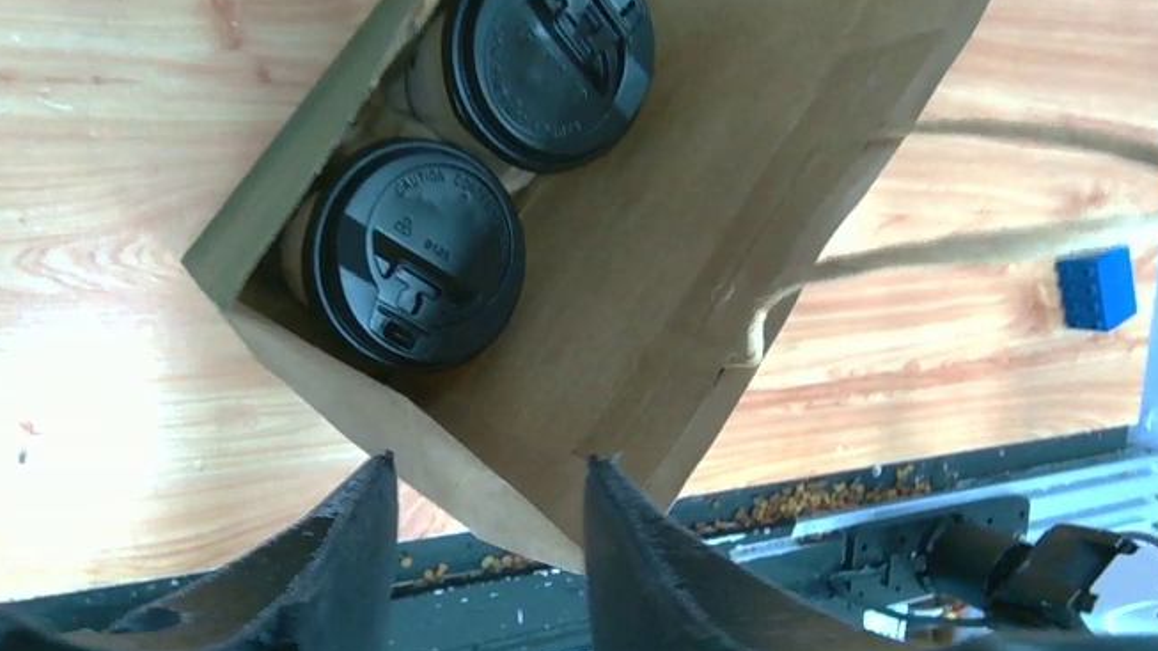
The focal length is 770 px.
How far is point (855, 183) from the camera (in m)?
0.20
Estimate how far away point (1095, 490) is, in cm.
70.2
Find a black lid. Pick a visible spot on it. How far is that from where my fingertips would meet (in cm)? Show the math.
Where the fingertips would meet: pixel (490, 473), depth: about 14.9 cm
Black lid: pixel (548, 43), depth: about 30.0 cm
Ahead = object depth - fingertip depth = 30.0 - 14.9 = 15.1 cm
Right of the fingertips: about 2.1 cm
Down from the fingertips: about -15.1 cm
Straight-line distance = sqrt(ahead^2 + right^2 + down^2) = sqrt(15.1^2 + 2.1^2 + (-15.1)^2) = 21.5 cm
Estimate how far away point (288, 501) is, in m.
0.42
